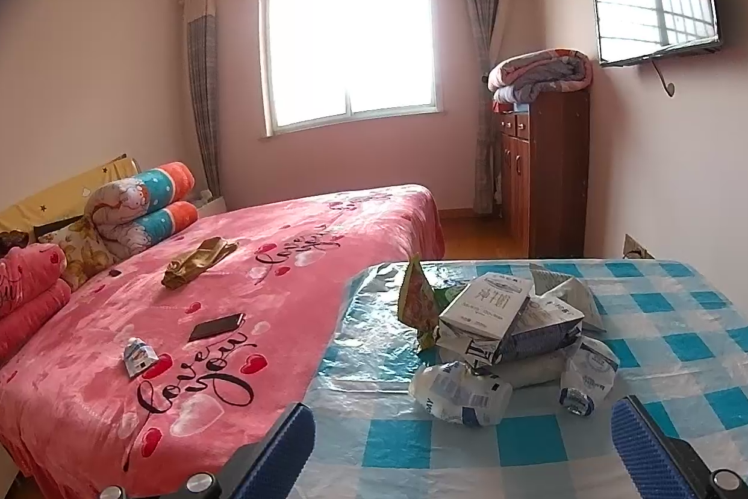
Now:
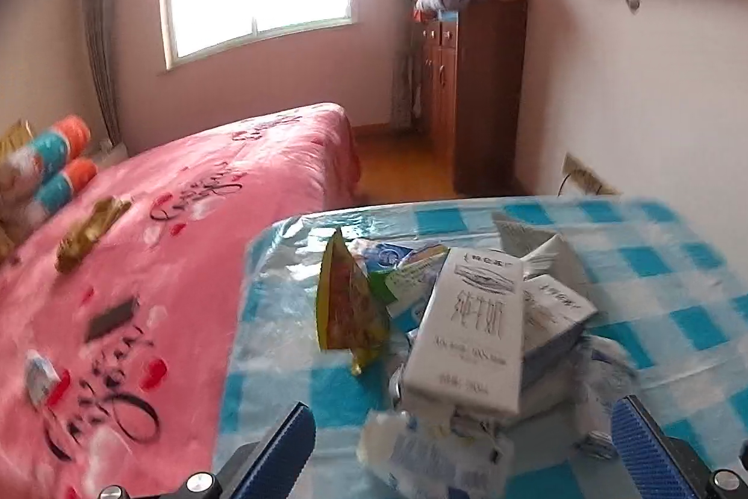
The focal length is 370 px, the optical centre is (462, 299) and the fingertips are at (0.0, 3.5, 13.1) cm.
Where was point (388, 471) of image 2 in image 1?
[426, 398]
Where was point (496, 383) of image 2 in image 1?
[493, 325]
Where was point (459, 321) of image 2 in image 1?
[479, 298]
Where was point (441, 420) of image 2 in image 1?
[467, 369]
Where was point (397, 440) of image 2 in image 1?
[435, 377]
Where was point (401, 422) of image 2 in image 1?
[440, 369]
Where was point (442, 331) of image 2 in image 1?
[467, 300]
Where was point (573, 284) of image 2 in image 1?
[576, 305]
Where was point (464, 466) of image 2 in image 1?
[475, 393]
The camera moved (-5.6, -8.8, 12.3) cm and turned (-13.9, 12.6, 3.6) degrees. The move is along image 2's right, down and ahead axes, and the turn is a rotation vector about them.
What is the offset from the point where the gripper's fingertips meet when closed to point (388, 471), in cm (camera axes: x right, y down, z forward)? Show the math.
Same point in image 1: (426, 398)
Lens distortion: too large to triangulate
Depth ~ 19.9 cm
Right of the camera ~ -4.4 cm
Down from the camera ~ 10.1 cm
Offset = (right, down, depth) - fingertips = (-4.4, 10.1, 19.9) - (0.0, 3.5, 13.1) = (-4.4, 6.6, 6.8) cm
If I closed now, would that point be between the fingertips? no
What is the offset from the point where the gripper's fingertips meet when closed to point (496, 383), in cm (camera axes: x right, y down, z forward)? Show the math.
Same point in image 1: (493, 325)
Lens distortion: small
With the camera's turn undone = (493, 325) rotated by (13.9, -12.6, -3.6) degrees = (409, 235)
Disparity in y = 235 - 383 = -148 px
Pixels from centre = 235 - 299 = -64 px
Depth = (focal length * move down - pixels from centre * move ahead) / disparity = (370 * (-8.8) - (-64) * 12.3) / (-148) = (-3256 - (-787.2)) / (-148) = -2468.8 / (-148) = 16.7 cm
Right of the camera = (x - centre x) * depth / focal length = (496 - 462) * 16.7 / 370 = 1.5 cm
Down from the camera = (y - centre y) * depth / focal length = (383 - 299) * 16.7 / 370 = 3.8 cm
Offset = (right, down, depth) - fingertips = (1.5, 3.8, 16.7) - (0.0, 3.5, 13.1) = (1.5, 0.3, 3.6) cm
If I closed now, would that point be between the fingertips? no
